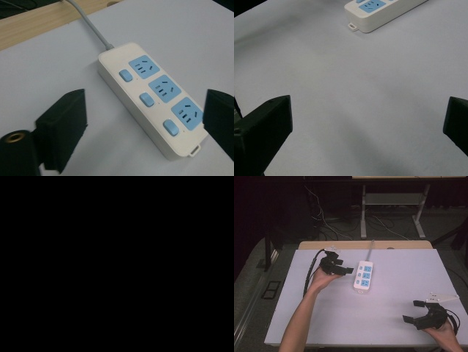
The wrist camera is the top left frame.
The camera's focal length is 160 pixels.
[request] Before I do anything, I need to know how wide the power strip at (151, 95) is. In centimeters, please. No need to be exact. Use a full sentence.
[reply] Measured across, the power strip at (151, 95) comes to 7cm.
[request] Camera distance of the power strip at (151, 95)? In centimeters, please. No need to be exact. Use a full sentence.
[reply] The power strip at (151, 95) lies at roughly 20cm from the camera.
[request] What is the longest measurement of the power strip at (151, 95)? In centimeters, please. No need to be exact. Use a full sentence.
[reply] Tip to tip, the power strip at (151, 95) measures about 18cm.
